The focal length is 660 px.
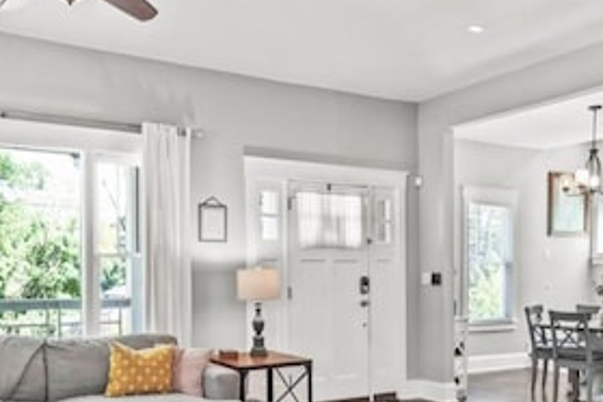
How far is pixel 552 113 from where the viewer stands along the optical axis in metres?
7.33

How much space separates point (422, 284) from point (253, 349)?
239 cm

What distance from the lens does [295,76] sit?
595 cm

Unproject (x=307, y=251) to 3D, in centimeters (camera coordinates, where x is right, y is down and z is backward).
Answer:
(5, 49, -621)

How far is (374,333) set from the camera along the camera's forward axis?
257 inches

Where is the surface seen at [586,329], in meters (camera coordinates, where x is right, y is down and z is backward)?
(2.50, 1.16, -5.97)

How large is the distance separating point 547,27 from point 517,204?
14.4ft

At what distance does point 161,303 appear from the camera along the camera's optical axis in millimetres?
4980

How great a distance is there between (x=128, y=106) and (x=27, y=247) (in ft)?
4.42

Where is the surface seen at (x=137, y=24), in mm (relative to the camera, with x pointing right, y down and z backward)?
(-1140, -1186, -4644)

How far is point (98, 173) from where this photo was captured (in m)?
5.10

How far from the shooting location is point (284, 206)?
609 cm

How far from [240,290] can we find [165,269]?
61 cm

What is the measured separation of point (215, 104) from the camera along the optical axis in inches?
223

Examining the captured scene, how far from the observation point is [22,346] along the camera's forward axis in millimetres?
3911

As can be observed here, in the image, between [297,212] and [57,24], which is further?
[297,212]

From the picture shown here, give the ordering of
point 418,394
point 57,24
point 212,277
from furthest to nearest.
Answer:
point 418,394 > point 212,277 > point 57,24

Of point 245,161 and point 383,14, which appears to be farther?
point 245,161

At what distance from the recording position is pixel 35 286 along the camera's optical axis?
4.73 m

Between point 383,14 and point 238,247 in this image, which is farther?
point 238,247

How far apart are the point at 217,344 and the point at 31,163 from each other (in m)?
2.05

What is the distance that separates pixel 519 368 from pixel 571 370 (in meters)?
2.31

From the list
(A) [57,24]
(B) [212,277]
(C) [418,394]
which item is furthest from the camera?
(C) [418,394]
